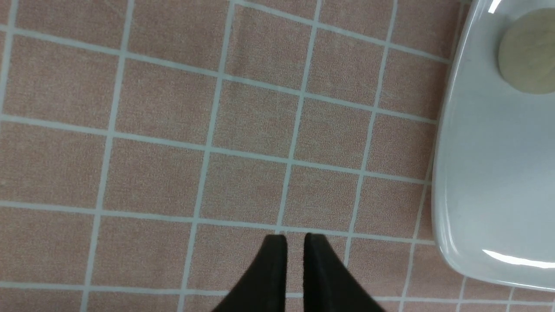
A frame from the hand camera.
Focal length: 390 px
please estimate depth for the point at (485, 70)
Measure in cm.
25.5 cm
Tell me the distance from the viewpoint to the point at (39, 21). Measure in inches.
7.1 in
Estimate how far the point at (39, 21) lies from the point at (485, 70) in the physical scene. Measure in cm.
25.5 cm
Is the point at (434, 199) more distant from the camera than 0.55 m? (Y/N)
N
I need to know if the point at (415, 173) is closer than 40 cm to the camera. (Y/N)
Y
